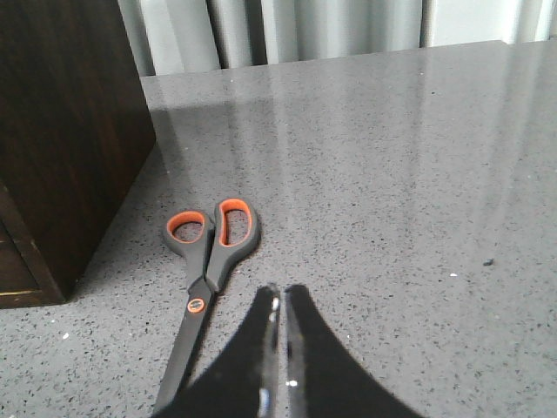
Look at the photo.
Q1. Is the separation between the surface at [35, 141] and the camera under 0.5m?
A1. Yes

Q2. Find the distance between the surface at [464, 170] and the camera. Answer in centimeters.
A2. Approximately 38.7cm.

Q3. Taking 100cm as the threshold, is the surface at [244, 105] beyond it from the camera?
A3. No

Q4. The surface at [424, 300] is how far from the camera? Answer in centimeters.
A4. Depth: 26.9cm.

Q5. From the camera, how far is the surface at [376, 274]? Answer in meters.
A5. The surface at [376, 274] sits about 0.291m away.

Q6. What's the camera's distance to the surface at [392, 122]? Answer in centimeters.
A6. It's roughly 48.3cm from the lens.

